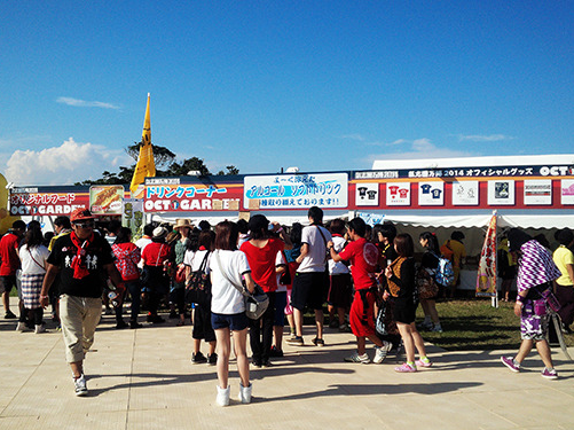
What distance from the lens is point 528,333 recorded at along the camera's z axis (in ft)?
19.3

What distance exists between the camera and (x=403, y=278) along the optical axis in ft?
20.5

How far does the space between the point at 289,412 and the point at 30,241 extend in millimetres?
5648

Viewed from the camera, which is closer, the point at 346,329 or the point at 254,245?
the point at 254,245

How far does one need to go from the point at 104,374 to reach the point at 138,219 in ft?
33.8

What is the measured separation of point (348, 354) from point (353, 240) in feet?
5.52

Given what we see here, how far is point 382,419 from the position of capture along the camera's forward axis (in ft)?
15.2

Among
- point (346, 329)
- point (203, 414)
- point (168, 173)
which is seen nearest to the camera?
point (203, 414)

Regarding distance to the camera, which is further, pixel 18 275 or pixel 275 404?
pixel 18 275

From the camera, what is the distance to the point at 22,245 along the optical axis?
8.54 metres

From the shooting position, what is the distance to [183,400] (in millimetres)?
5073

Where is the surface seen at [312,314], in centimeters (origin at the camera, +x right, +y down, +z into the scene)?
(53, 211, 1086)

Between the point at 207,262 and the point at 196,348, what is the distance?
4.64 ft

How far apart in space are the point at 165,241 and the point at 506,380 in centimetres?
651

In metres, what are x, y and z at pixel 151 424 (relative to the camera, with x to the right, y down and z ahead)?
(-1.18, 1.83, 4.42)

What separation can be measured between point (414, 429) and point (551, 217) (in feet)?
36.8

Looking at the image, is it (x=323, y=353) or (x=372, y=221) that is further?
(x=372, y=221)

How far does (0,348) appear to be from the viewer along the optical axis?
24.1 ft

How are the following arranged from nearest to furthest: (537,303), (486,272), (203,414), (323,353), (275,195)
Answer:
(203,414), (537,303), (323,353), (486,272), (275,195)

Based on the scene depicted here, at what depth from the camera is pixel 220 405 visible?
4887mm

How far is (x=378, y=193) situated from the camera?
1554 cm

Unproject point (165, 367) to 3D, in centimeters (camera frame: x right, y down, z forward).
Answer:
(-153, 192, 639)

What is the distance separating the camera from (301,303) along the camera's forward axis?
7438 millimetres
